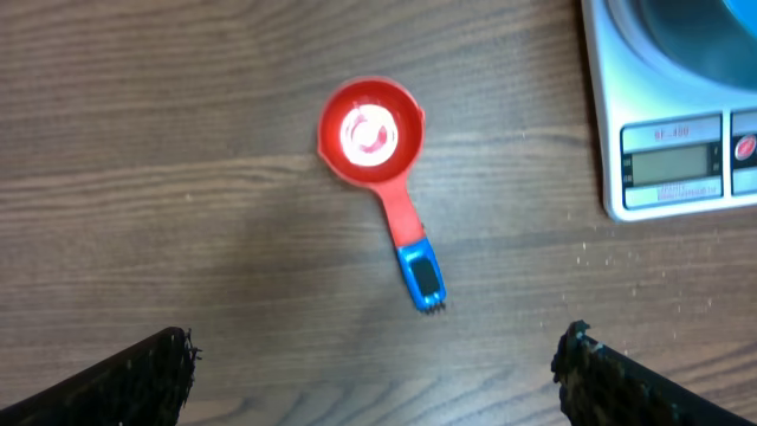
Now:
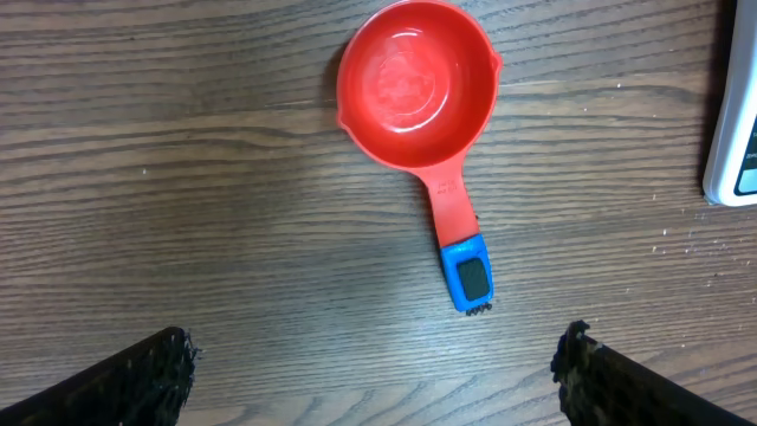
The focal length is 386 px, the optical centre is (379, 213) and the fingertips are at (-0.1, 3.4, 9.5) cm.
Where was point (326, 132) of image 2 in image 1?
[315, 169]
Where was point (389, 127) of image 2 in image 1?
[354, 158]
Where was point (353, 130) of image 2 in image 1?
[328, 158]
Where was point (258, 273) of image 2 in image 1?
[261, 276]
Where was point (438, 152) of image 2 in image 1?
[389, 173]
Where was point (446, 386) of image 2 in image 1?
[415, 386]
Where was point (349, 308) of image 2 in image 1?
[330, 307]
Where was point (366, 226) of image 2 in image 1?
[343, 239]
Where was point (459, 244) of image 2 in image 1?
[411, 246]
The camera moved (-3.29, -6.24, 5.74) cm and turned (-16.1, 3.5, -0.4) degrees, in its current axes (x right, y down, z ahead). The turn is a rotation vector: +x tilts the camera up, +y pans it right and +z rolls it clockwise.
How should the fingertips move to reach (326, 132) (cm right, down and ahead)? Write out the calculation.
Same point in image 1: (315, 169)
Lens distortion: small
Corrected for the turn = (315, 169) rotated by (16.1, -3.5, 0.4) degrees = (285, 50)
Shift in y = 50 - 132 = -82 px
Pixels from centre = 50 - 213 = -163 px
Depth = (focal length * move down - pixels from centre * move ahead) / shift = (386 * (-6.24) - (-163) * 5.74) / (-82) = (-2408.64 - (-935.62)) / (-82) = -1473.02 / (-82) = 18.0 cm
Right of the camera = (x - centre x) * depth / focal length = (326 - 379) * 18.0 / 386 = -2.5 cm
Down from the camera = (y - centre y) * depth / focal length = (132 - 213) * 18.0 / 386 = -3.8 cm
From the fingertips = (right, down, depth) - fingertips = (-2.5, -3.8, 18.0) - (-0.1, 3.4, 9.5) = (-2.4, -7.2, 8.5) cm
Between the fingers? no
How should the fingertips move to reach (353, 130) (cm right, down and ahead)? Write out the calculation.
Same point in image 1: (328, 158)
Lens distortion: small
Corrected for the turn = (328, 158) rotated by (16.1, -3.5, 0.4) degrees = (299, 38)
Shift in y = 38 - 130 = -92 px
Pixels from centre = 38 - 213 = -175 px
Depth = (focal length * move down - pixels from centre * move ahead) / shift = (386 * (-6.24) - (-175) * 5.74) / (-92) = (-2408.64 - (-1004.5)) / (-92) = -1404.14 / (-92) = 15.3 cm
Right of the camera = (x - centre x) * depth / focal length = (353 - 379) * 15.3 / 386 = -1.0 cm
Down from the camera = (y - centre y) * depth / focal length = (130 - 213) * 15.3 / 386 = -3.3 cm
From the fingertips = (right, down, depth) - fingertips = (-1.0, -3.3, 15.3) - (-0.1, 3.4, 9.5) = (-0.9, -6.7, 5.8) cm
Between the fingers? no
